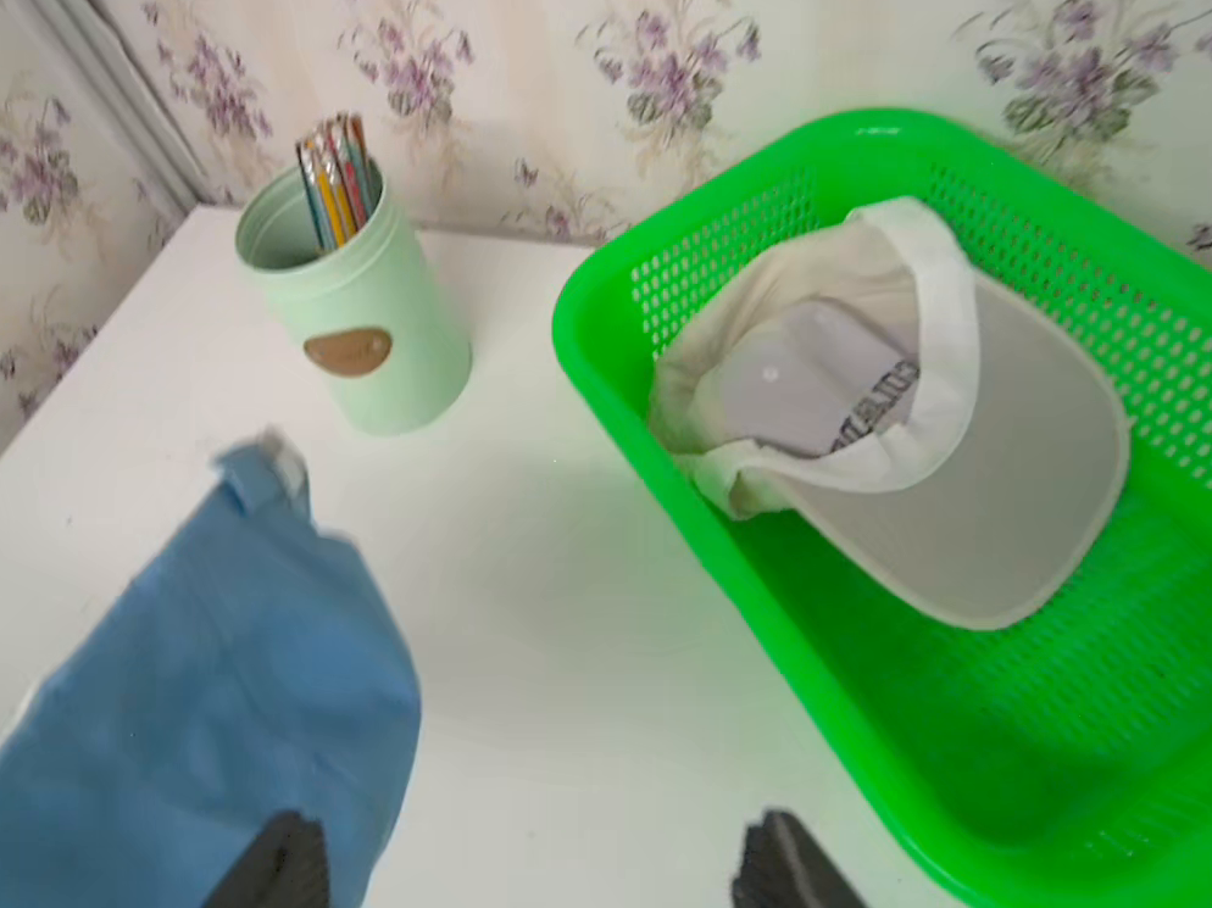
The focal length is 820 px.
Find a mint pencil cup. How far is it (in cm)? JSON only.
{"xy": [365, 312], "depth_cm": 50.6}
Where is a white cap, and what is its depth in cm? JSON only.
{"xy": [868, 394], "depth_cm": 46.5}
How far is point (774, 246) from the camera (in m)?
0.527
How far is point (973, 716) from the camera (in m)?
0.383
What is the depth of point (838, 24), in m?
0.483
